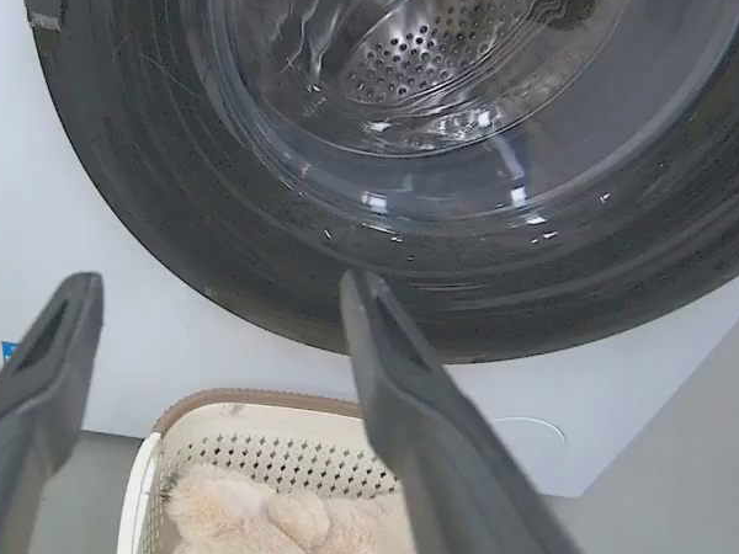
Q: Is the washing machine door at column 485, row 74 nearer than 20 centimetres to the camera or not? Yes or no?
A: No.
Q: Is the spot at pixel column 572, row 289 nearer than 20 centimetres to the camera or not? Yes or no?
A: No.
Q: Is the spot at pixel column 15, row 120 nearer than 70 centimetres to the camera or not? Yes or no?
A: Yes.
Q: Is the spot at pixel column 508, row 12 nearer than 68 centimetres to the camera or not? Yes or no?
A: Yes.
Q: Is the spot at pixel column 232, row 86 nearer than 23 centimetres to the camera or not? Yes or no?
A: No.
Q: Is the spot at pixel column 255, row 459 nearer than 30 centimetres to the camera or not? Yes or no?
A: No.
